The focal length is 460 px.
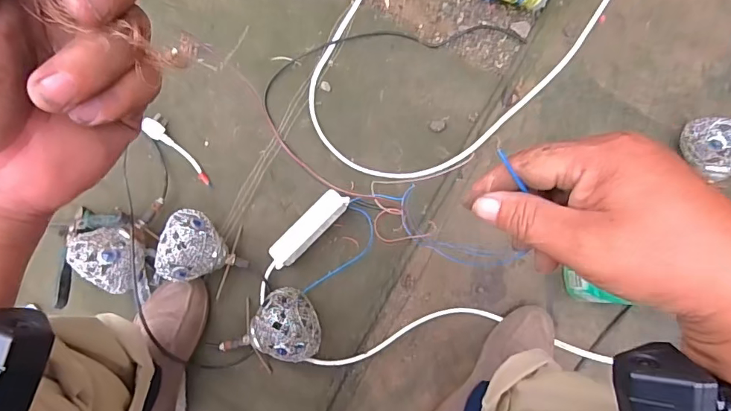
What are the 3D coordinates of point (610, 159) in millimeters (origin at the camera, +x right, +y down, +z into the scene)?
(113, -21, 220)

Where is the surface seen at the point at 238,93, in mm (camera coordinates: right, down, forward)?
(-214, -188, 756)

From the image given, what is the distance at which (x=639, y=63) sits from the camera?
832 millimetres

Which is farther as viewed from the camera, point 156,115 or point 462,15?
point 462,15

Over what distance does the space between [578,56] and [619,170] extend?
698mm

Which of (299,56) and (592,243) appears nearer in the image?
(592,243)

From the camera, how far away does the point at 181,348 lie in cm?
63.7

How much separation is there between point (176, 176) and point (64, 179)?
56.4 centimetres

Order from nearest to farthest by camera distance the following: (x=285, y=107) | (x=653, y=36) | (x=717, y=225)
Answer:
1. (x=717, y=225)
2. (x=285, y=107)
3. (x=653, y=36)

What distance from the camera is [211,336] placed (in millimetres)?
691

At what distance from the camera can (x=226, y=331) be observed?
2.289 feet

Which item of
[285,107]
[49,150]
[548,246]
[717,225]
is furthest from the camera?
[285,107]

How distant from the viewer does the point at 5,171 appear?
0.164m

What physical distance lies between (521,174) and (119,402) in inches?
18.11

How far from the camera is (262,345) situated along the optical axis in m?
0.624

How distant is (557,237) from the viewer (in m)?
0.227

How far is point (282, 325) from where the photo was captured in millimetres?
611

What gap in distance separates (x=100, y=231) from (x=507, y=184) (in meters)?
0.590

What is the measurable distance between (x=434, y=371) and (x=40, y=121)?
2.123ft

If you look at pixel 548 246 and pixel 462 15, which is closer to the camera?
pixel 548 246

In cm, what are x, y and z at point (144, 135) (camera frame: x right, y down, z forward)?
(-35.8, -11.2, 71.7)

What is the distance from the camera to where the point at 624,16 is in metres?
0.845

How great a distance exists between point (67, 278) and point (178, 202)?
18.8 centimetres
